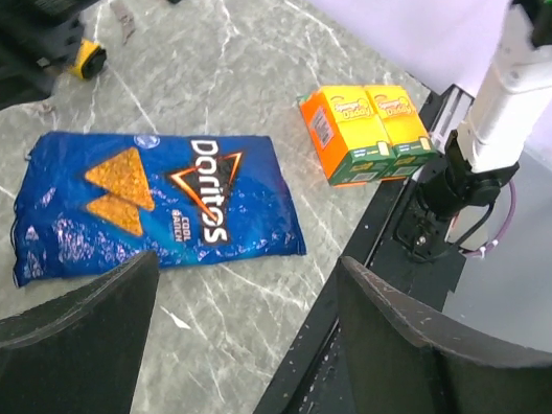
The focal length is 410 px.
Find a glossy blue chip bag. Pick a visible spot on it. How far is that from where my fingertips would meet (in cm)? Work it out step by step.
Where the fingertips would meet: at (246, 263), depth: about 14.9 cm
Glossy blue chip bag: at (105, 197), depth: about 42.6 cm
Ahead = object depth - fingertip depth = 42.6 - 14.9 = 27.7 cm
Right of the fingertips: about -15.9 cm
Down from the fingertips: about -3.6 cm
Straight-line distance = sqrt(ahead^2 + right^2 + down^2) = sqrt(27.7^2 + (-15.9)^2 + (-3.6)^2) = 32.1 cm
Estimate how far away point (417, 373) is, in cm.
7.2
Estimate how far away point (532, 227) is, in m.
0.668
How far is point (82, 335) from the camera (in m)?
0.088
